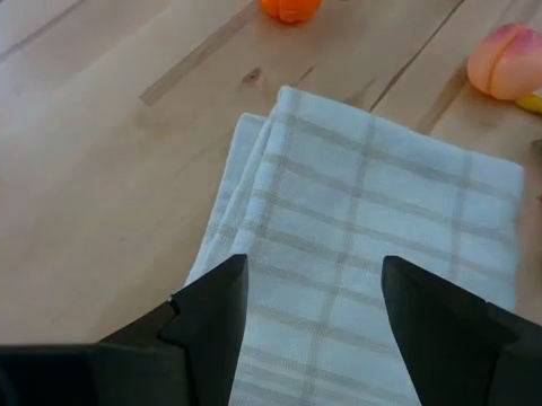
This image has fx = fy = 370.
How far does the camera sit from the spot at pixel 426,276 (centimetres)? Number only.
8.7

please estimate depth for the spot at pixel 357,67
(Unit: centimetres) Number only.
28.2

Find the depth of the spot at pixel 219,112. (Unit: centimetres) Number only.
25.9

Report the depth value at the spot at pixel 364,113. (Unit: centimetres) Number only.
22.1

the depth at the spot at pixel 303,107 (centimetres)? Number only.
21.5

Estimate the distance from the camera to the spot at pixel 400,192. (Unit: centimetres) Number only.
21.4

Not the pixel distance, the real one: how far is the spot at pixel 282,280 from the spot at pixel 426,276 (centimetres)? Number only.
11.3

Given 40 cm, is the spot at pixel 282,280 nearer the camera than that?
yes

